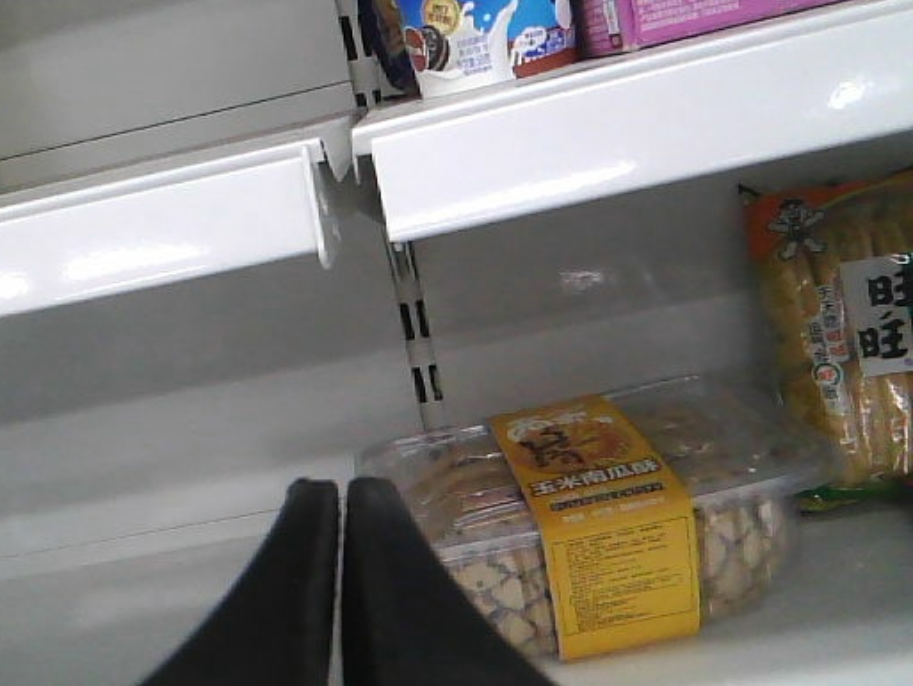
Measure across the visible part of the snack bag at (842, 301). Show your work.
Actual size ≈ 18.8 cm
Endpoints: (827, 187), (869, 494)
Size in pixels = sqrt((869 - 827)^2 + (494 - 187)^2) = 310 px
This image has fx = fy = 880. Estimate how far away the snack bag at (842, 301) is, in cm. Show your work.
Distance = focal length * actual size / size in pixels = 880 * 18.8 / 310 = 53.4 cm
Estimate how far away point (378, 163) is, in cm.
22.2
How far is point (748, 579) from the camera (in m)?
0.452
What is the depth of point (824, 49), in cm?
20.9
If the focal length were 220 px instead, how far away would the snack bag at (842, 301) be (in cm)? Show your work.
Distance = focal length * actual size / size in pixels = 220 * 18.8 / 310 = 13.3 cm
